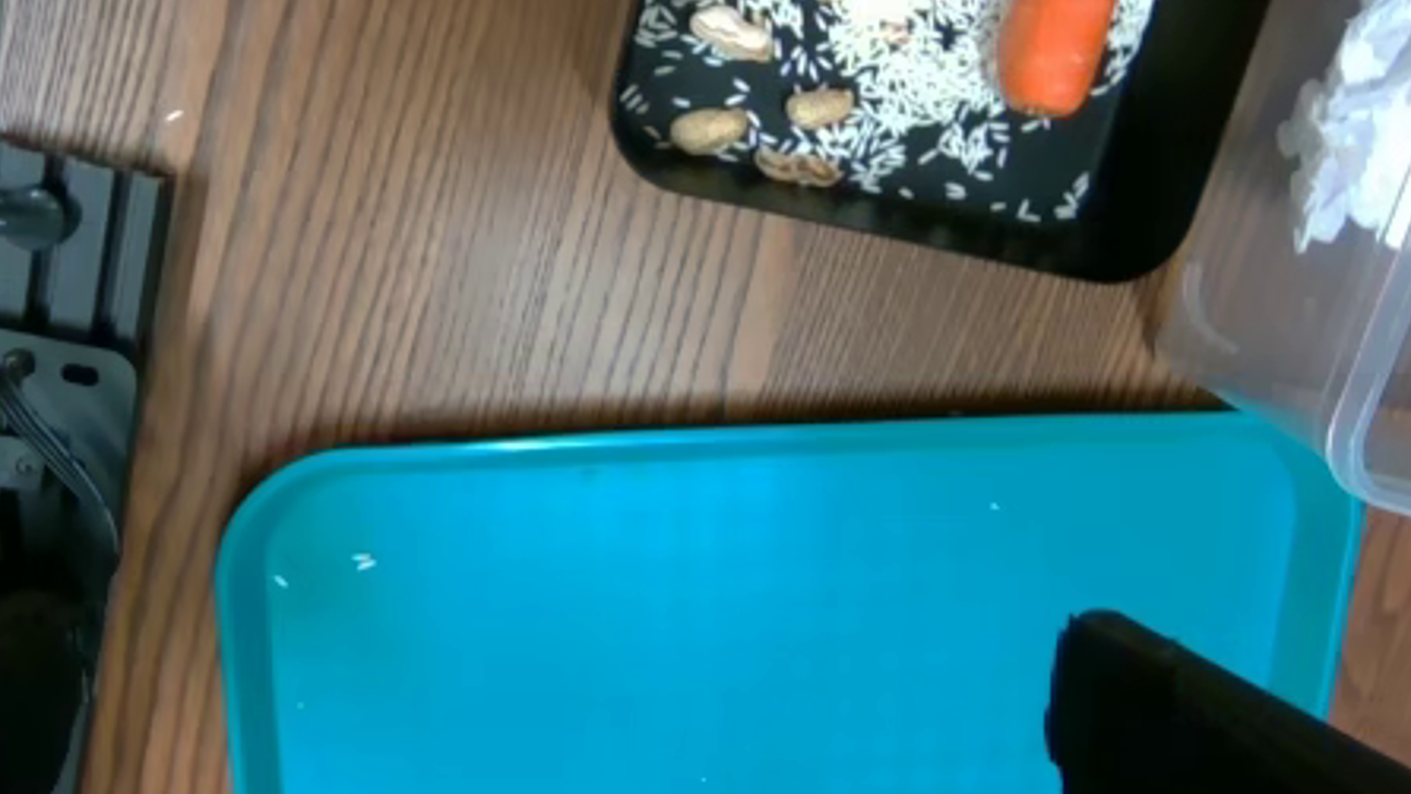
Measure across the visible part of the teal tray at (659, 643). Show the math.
Actual size: about 41.6 cm
Edges: (224, 653), (1341, 627)
Size in the image = sqrt((1341 - 224)^2 + (653 - 627)^2) = 1117 px
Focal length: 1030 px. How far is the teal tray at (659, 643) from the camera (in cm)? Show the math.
Depth = focal length * actual size / size in the image = 1030 * 41.6 / 1117 = 38.4 cm
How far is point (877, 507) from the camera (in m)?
0.37
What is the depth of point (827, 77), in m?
0.33
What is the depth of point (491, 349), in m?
0.35
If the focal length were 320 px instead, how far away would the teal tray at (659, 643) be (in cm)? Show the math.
Depth = focal length * actual size / size in the image = 320 * 41.6 / 1117 = 11.9 cm
